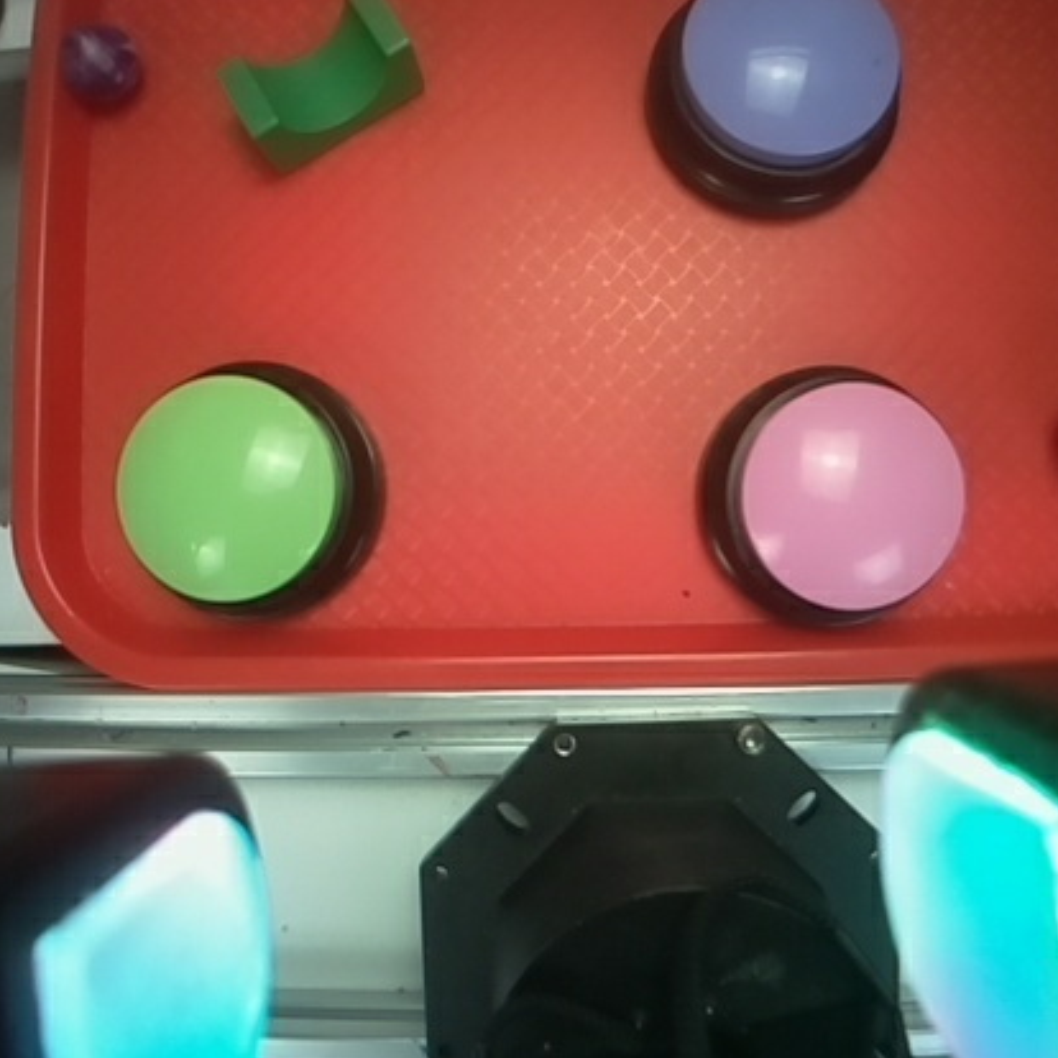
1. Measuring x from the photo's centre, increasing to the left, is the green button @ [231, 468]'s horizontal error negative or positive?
positive
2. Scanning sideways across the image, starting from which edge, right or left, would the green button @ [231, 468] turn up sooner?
left
